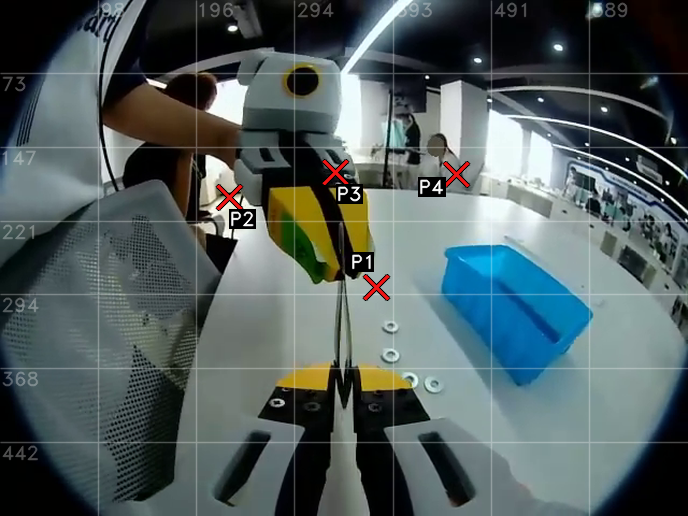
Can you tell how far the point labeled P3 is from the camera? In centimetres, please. 12.9
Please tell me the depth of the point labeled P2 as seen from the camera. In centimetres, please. 376.5
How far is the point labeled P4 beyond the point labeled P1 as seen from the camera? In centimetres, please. 180.6
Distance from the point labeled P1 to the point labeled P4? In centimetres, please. 233.4
